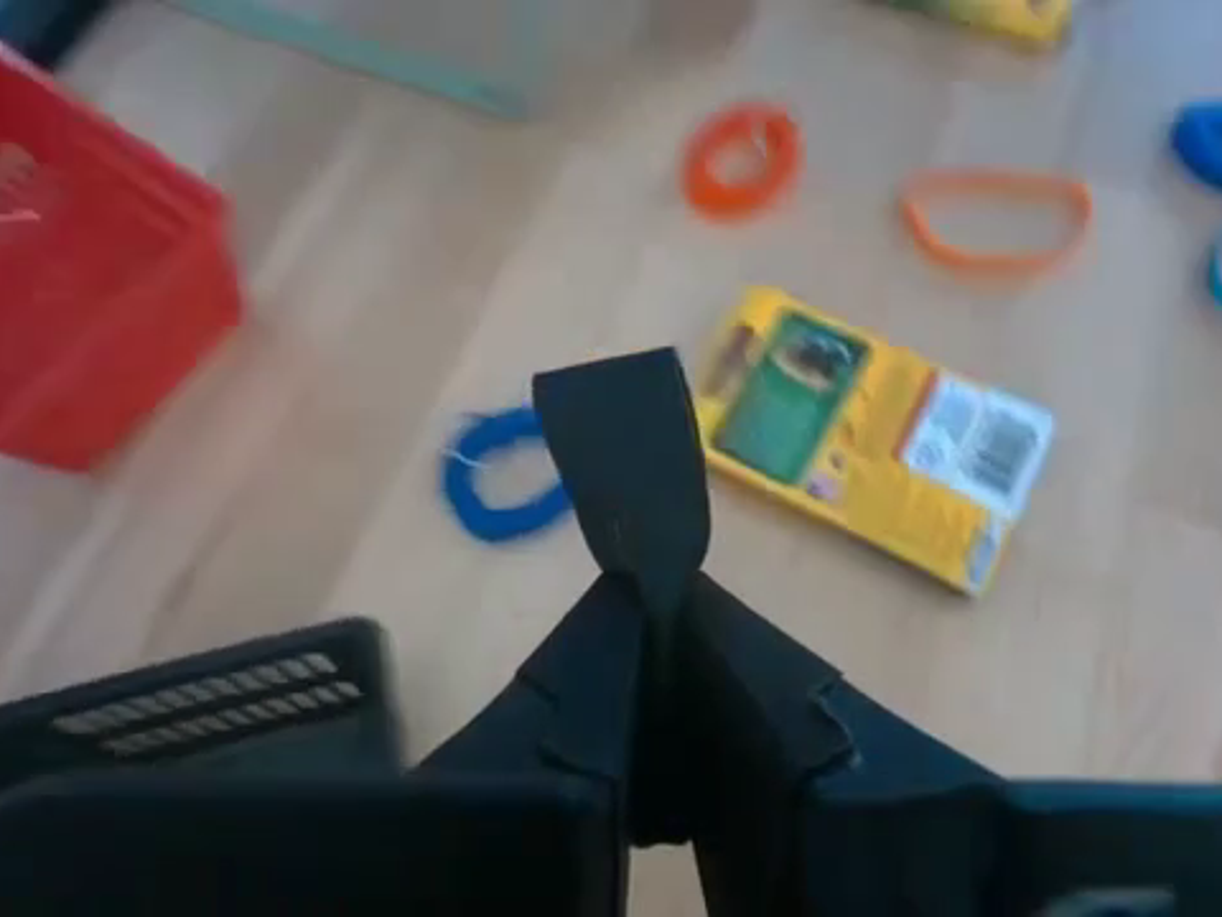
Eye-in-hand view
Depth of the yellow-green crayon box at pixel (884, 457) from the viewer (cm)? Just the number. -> 27.2
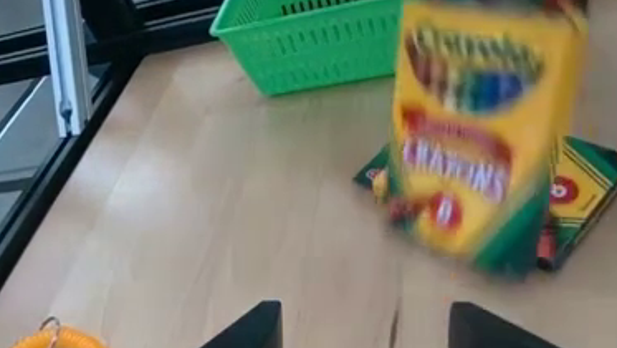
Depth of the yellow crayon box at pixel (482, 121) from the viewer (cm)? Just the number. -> 20.1
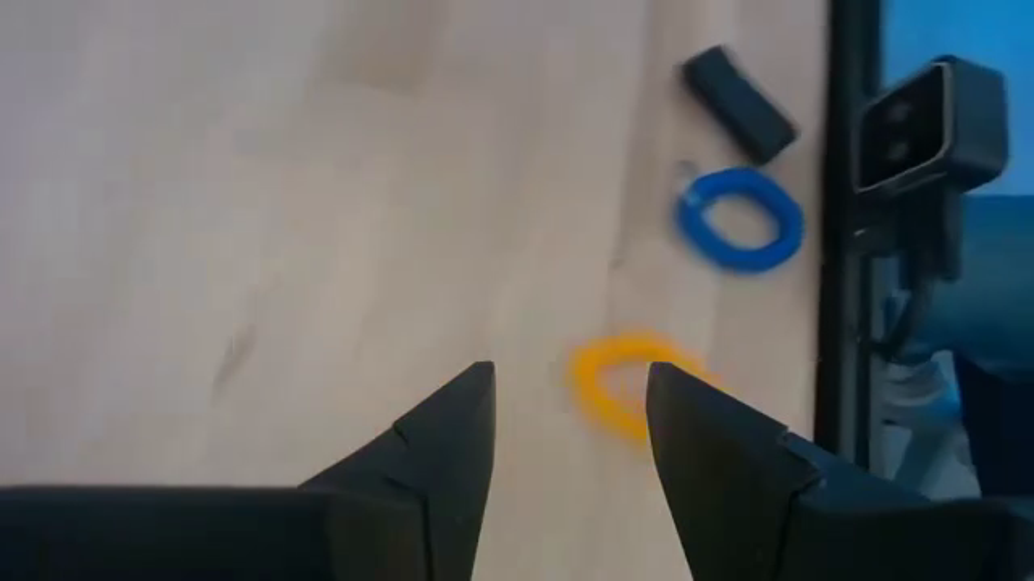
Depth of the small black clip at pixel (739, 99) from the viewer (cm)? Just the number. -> 23.4
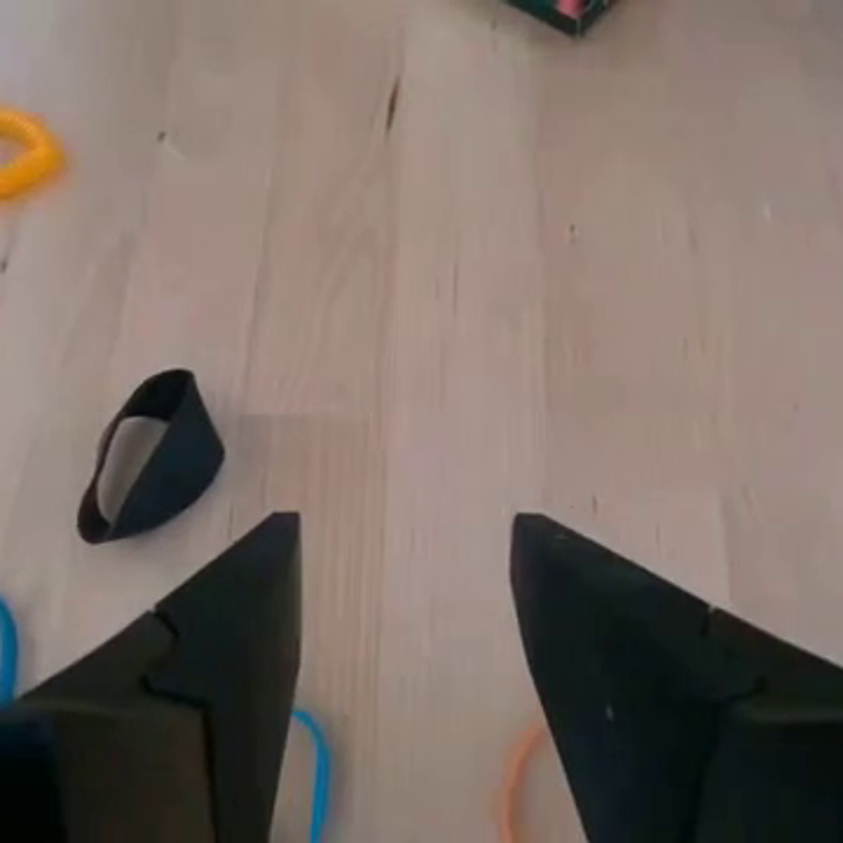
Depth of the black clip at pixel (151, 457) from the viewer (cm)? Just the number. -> 21.8
